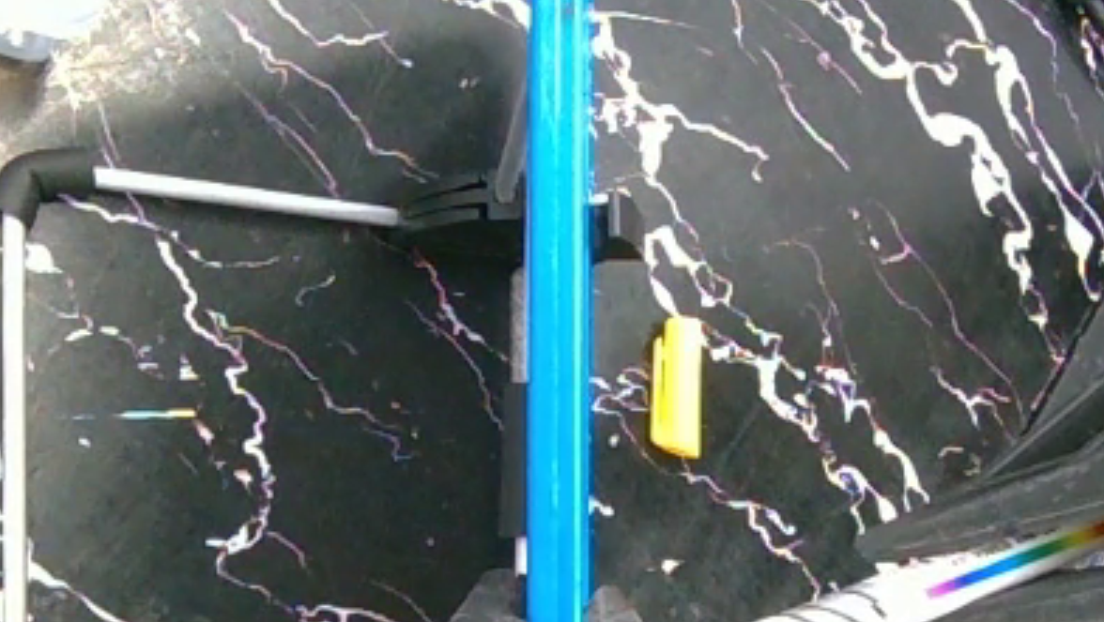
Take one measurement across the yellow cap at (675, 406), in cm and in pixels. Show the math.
Real span ~ 4.3 cm
Edge pixels: (675, 316), (675, 457)
Span in the image = 457 - 316 = 141 px
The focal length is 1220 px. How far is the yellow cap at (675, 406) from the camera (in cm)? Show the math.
Distance = focal length * real span / span in the image = 1220 * 4.3 / 141 = 37.2 cm
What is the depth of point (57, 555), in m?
0.277
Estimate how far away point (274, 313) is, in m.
0.309
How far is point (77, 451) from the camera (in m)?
0.281
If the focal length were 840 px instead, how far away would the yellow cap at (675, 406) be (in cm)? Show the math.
Distance = focal length * real span / span in the image = 840 * 4.3 / 141 = 25.6 cm
